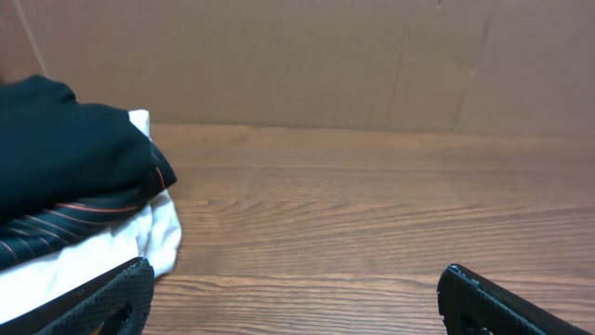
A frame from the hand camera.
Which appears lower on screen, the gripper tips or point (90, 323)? point (90, 323)
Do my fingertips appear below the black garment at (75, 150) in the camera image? yes
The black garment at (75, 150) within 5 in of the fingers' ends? no
